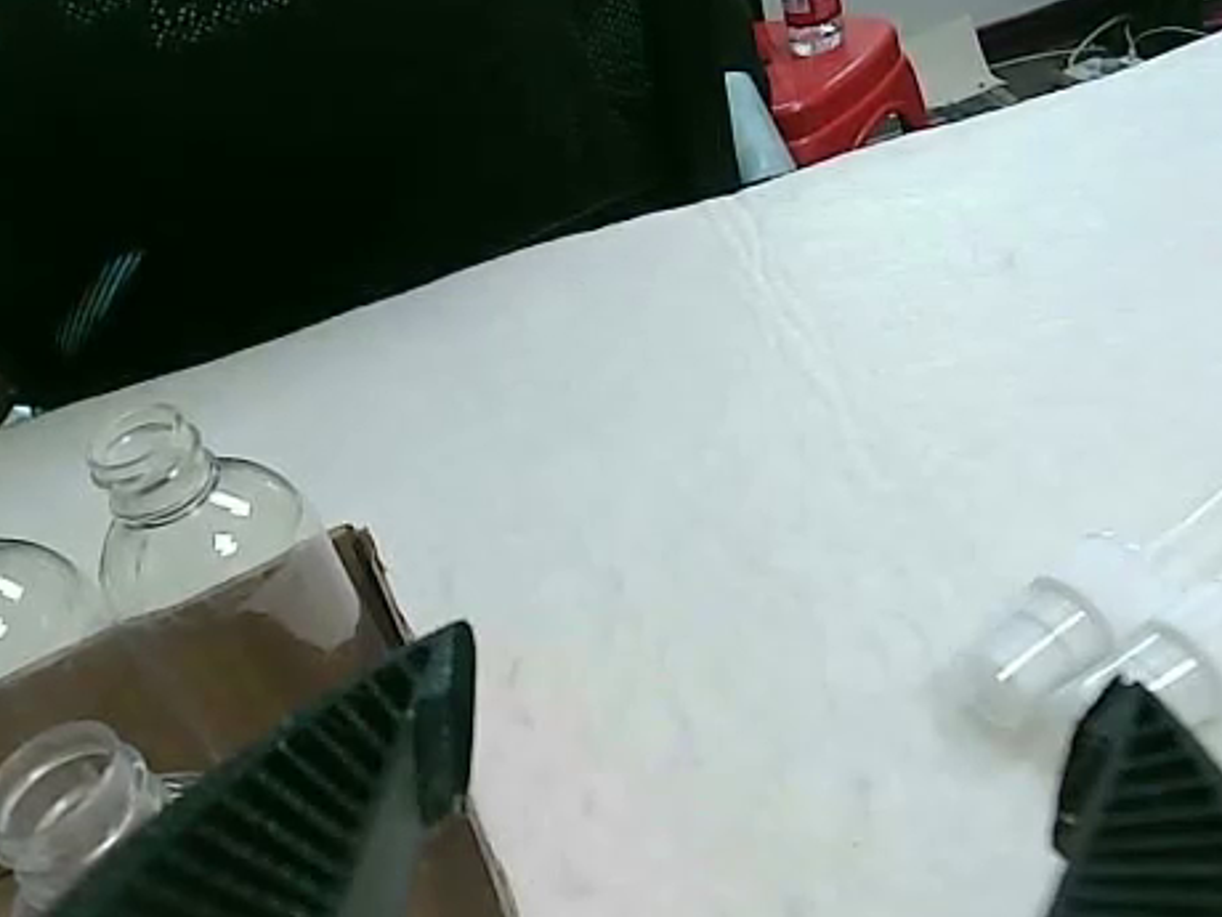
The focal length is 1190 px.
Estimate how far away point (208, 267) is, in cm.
67.1
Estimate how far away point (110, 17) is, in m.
0.547
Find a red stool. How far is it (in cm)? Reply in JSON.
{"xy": [832, 97], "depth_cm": 153.2}
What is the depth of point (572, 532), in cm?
35.2
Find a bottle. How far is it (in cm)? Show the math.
Location: (219, 554)
Edge pixels: (119, 615), (310, 505)
Apparent span = sqrt((310 - 119)^2 + (615 - 505)^2) = 220 px
Physical span: about 4.0 cm
Distance from the camera = focal length * physical span / apparent span = 1190 * 4.0 / 220 = 21.6 cm
